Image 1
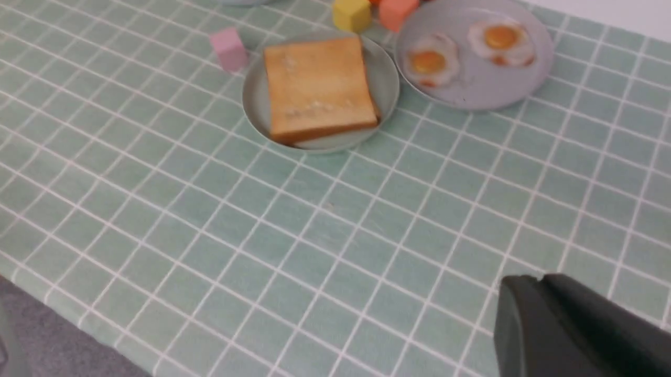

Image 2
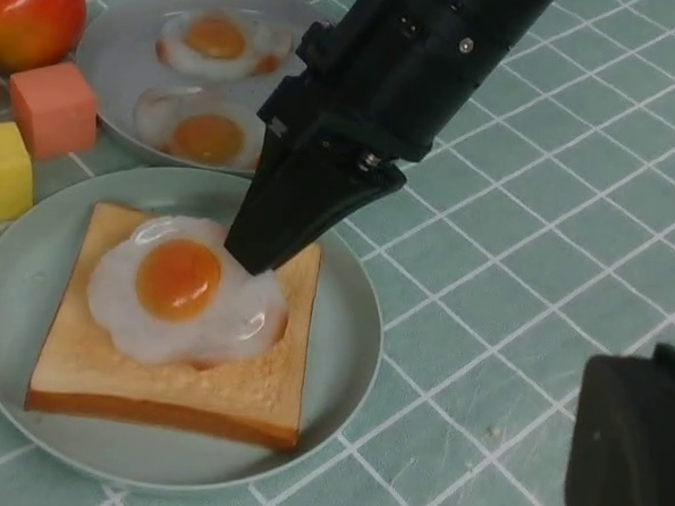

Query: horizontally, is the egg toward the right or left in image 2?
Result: Left.
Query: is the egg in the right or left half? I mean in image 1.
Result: Right.
